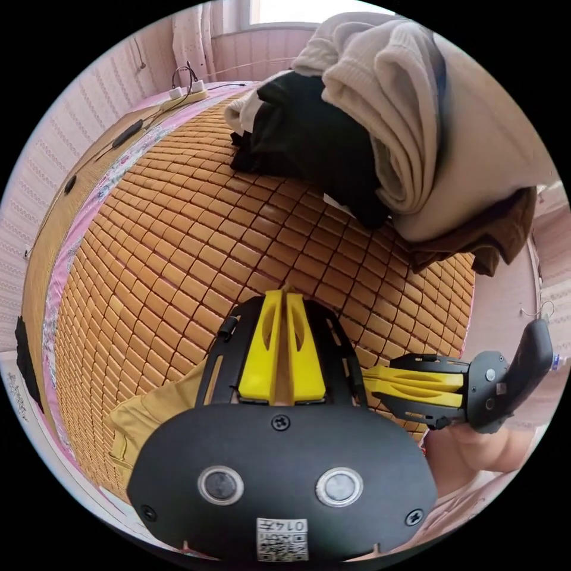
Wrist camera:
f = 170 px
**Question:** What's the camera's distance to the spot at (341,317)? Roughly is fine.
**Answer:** Estimated at 9 inches.

